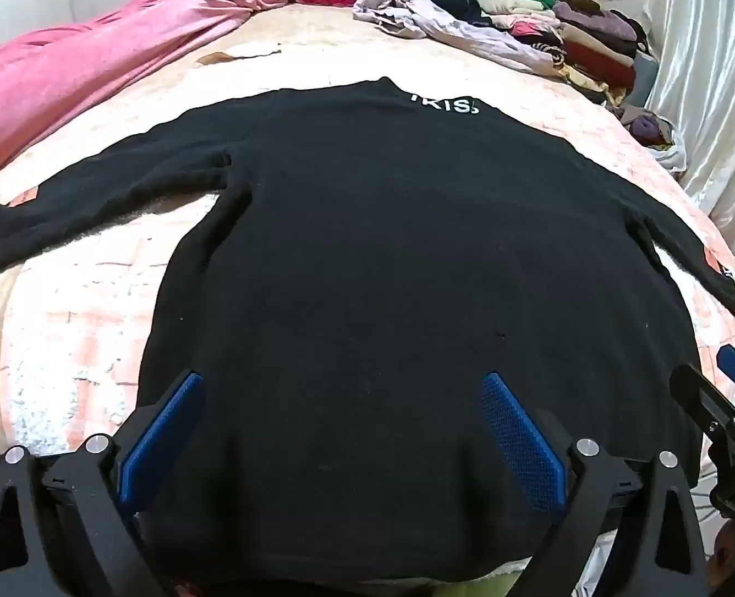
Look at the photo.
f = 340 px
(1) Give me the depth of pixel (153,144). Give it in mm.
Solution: 241 millimeters.
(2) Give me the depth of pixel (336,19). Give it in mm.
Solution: 838 millimeters.
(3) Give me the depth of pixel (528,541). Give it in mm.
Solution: 117 millimeters.
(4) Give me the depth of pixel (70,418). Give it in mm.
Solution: 128 millimeters.
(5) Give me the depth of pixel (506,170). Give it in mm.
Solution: 284 millimeters.
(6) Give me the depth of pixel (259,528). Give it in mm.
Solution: 112 millimeters.
